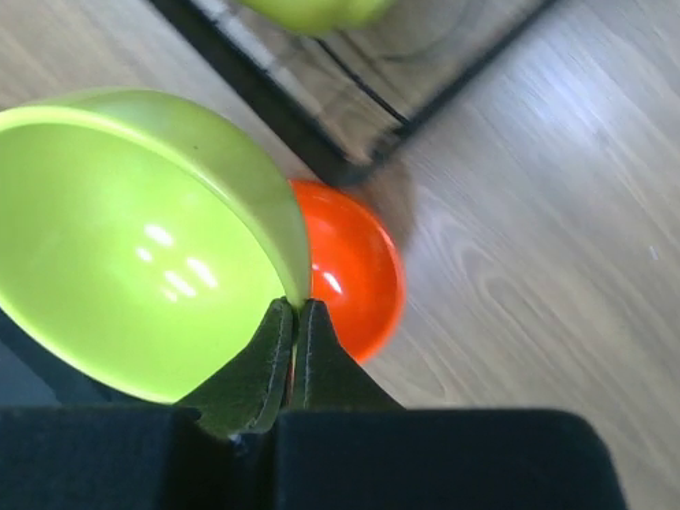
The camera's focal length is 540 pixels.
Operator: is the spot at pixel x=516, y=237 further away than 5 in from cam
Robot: yep
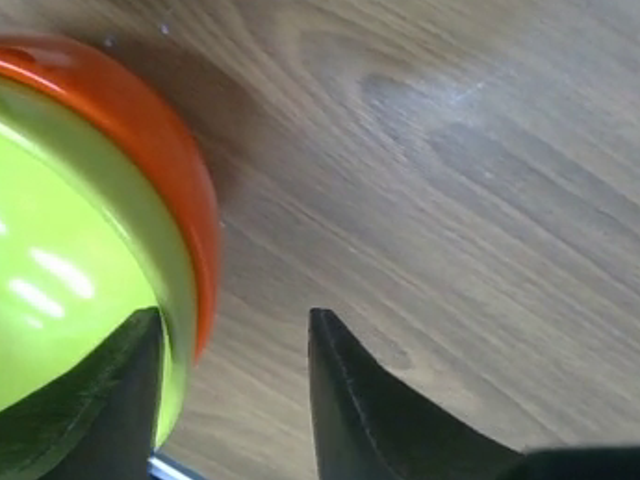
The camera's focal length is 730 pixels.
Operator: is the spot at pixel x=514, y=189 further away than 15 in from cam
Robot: nope
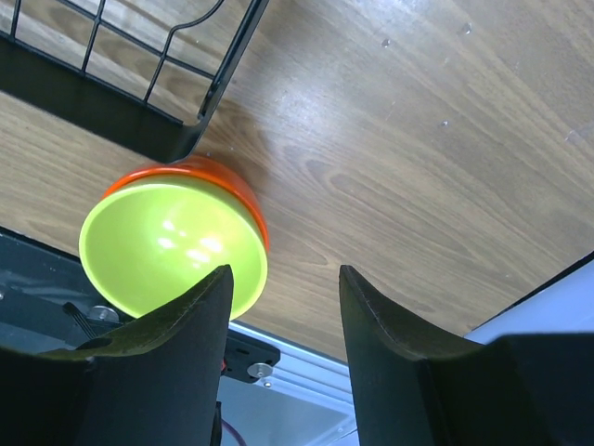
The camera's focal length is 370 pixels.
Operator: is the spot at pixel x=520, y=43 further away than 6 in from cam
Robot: yep
